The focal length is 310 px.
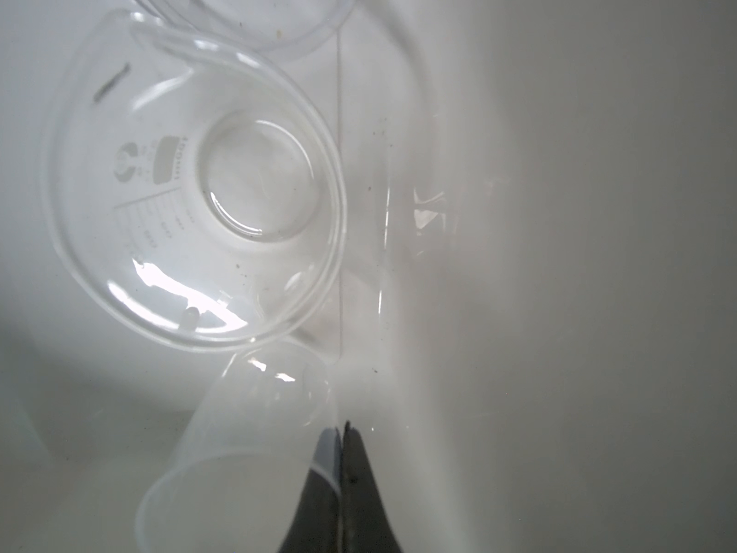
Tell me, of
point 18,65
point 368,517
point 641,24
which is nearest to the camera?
point 368,517

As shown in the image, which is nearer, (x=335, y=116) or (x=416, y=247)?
(x=335, y=116)

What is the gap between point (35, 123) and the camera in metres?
0.101

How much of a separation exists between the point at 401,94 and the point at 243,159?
68 millimetres

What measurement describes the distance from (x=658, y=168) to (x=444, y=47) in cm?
12.0

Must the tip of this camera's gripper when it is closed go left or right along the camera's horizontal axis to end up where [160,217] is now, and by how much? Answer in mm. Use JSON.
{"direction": "left", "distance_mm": 76}

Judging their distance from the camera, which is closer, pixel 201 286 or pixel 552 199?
pixel 201 286

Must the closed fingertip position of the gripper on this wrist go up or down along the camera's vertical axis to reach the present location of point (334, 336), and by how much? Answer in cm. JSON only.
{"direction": "up", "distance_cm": 2.0}

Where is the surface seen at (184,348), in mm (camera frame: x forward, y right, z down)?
(142, -88, 32)

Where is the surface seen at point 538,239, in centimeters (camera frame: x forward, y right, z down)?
(16.0, 8.3, -1.7)

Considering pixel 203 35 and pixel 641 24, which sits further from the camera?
pixel 641 24

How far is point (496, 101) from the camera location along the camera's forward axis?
13.3cm

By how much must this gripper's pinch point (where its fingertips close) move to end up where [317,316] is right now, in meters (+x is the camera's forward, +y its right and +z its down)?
(0.056, -0.016, -0.030)

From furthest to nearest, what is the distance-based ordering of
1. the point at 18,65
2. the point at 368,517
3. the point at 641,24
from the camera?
the point at 641,24, the point at 18,65, the point at 368,517

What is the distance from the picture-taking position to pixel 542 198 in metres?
0.153

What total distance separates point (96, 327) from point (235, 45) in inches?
5.02

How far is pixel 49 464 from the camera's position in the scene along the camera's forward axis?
0.149 meters

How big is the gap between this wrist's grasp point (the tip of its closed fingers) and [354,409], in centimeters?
8.2

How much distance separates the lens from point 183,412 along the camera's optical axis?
0.154 m

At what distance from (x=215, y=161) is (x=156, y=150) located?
0.85 inches

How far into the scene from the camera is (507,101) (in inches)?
5.29

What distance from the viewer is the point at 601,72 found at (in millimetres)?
138

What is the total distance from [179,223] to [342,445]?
103 mm

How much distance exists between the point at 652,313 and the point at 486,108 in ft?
0.497

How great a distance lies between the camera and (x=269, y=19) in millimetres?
106

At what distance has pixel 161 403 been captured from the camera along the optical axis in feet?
0.491

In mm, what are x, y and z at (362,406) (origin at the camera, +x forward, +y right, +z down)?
(174, -4, 68)
